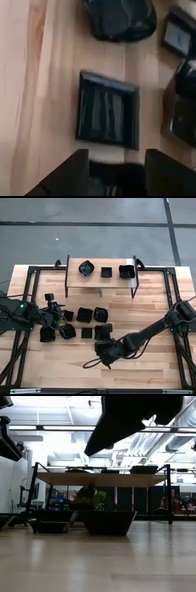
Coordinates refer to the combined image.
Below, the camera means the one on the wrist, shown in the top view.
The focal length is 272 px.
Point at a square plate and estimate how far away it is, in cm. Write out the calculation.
Location: (108, 107)
Edge pixels: (106, 143), (111, 78)
Span in the image = √((111 − 106)² + (143 − 78)²) = 65 px
Actual span ≈ 6.0 cm
Depth = focal length × actual span / span in the image = 272 × 6.0 / 65 = 25.1 cm
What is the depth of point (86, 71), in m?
0.242
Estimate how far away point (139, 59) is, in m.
0.294
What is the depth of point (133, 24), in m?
0.274
